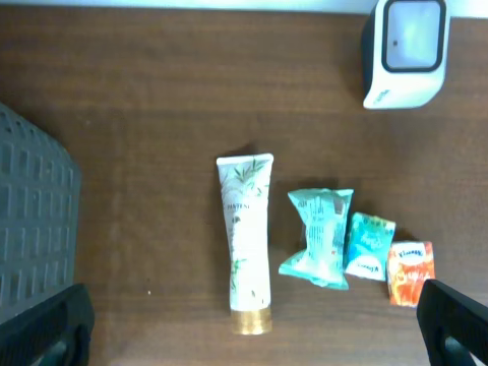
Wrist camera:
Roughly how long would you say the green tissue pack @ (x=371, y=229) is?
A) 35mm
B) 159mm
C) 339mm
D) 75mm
D
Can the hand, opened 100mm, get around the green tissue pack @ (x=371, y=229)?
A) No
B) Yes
B
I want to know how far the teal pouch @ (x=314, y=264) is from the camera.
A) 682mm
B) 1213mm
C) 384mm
C
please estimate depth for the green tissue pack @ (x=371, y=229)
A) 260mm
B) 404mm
B
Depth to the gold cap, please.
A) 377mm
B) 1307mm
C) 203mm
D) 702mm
A
